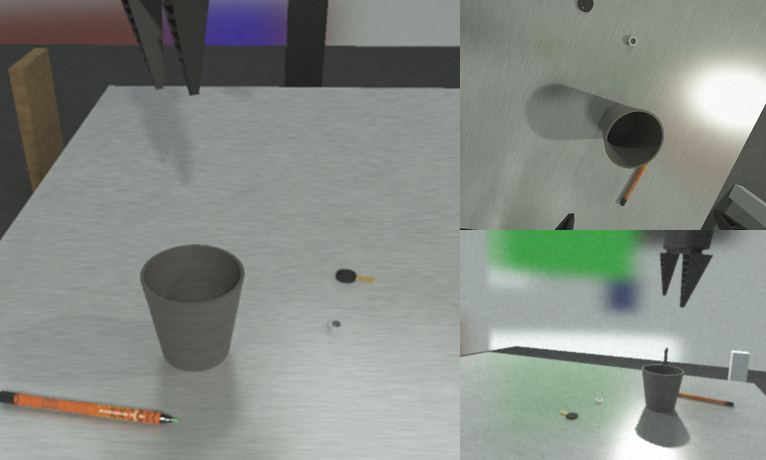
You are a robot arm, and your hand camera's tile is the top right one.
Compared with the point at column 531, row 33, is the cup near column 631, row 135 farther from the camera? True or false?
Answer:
True
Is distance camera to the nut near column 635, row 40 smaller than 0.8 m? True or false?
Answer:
True
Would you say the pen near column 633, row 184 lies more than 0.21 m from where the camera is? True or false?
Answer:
True
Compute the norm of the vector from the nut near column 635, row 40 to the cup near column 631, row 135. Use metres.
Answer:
0.148 m
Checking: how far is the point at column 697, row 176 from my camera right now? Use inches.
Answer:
17.5 in
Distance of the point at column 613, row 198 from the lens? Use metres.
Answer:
0.404 m
